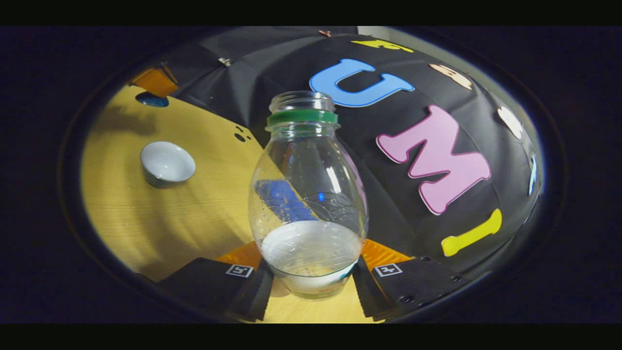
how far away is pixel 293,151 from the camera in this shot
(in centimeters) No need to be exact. ~7 cm
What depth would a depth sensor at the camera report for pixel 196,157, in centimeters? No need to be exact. ~22 cm
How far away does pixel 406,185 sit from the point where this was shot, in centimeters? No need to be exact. ~42 cm
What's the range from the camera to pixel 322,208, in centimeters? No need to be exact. ~7 cm
